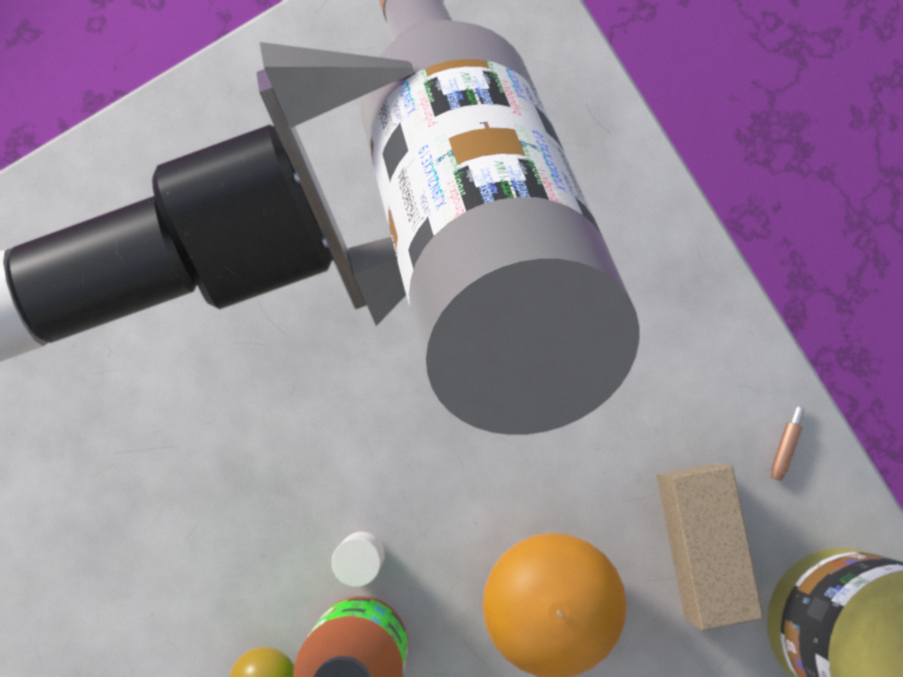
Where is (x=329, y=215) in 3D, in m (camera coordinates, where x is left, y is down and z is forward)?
(0.052, -0.052, 0.690)

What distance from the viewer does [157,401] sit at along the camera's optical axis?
96.3 centimetres

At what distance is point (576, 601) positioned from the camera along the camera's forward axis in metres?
0.883

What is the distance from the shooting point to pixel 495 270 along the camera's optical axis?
0.543 metres

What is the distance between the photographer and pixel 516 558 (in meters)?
0.902

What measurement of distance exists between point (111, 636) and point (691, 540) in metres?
0.343

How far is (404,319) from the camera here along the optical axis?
96.6cm

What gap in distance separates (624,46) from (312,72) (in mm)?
986

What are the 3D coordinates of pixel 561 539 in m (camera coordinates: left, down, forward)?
(-0.061, 0.112, 0.908)

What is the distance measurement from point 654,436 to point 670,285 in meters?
0.091

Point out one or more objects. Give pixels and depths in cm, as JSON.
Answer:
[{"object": "box", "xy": [709, 546], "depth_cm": 89.2}, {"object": "cylinder", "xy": [357, 559], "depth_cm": 89.7}]

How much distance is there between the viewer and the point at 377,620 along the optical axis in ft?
2.832

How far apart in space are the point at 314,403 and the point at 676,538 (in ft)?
0.740

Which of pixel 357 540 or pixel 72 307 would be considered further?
pixel 357 540

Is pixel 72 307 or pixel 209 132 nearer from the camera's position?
pixel 72 307

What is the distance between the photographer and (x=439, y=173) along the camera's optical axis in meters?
0.602

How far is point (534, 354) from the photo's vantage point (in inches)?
22.32
